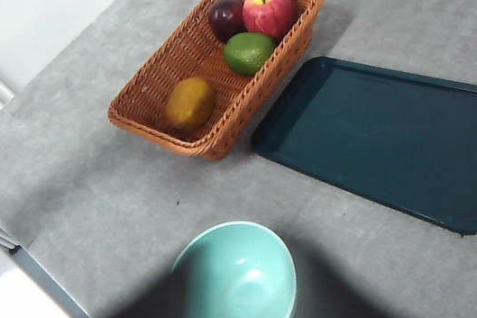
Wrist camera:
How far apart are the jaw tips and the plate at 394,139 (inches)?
It measures 14 inches.
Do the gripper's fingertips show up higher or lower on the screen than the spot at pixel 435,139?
In the shot, the gripper's fingertips appear lower than the spot at pixel 435,139.
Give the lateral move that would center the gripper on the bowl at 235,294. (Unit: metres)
That's 0.01 metres left.
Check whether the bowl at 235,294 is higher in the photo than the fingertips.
No.
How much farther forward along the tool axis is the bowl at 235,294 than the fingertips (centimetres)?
21 centimetres in the pointing direction.
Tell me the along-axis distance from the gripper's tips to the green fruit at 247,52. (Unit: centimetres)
42 centimetres from the fingertips.
